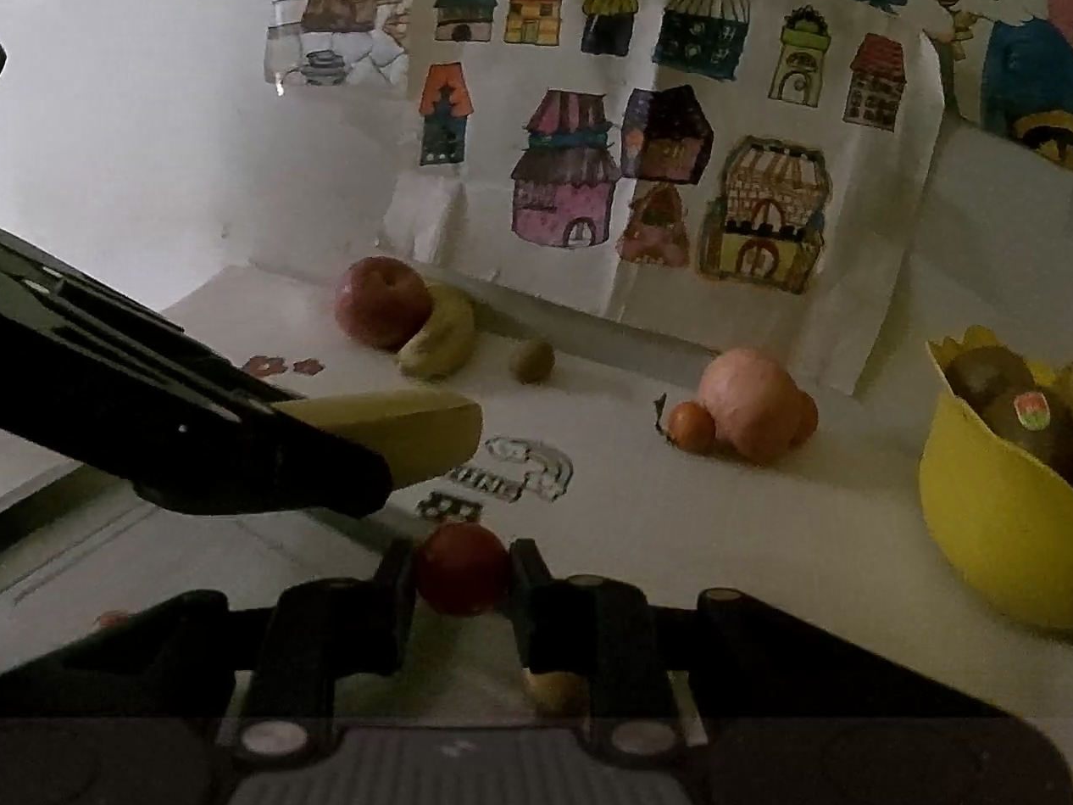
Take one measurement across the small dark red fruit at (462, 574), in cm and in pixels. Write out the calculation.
Physical span ≈ 2.2 cm
Endpoints: (462, 522), (462, 615)
Apparent span = 615 − 522 = 93 px
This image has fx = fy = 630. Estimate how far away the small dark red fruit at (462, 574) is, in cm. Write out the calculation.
Depth = focal length × physical span / apparent span = 630 × 2.2 / 93 = 14.9 cm
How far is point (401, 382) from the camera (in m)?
0.411
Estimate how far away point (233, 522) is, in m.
0.288
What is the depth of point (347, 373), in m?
0.419
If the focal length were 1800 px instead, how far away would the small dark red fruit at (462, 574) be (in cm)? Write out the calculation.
Depth = focal length × physical span / apparent span = 1800 × 2.2 / 93 = 42.6 cm
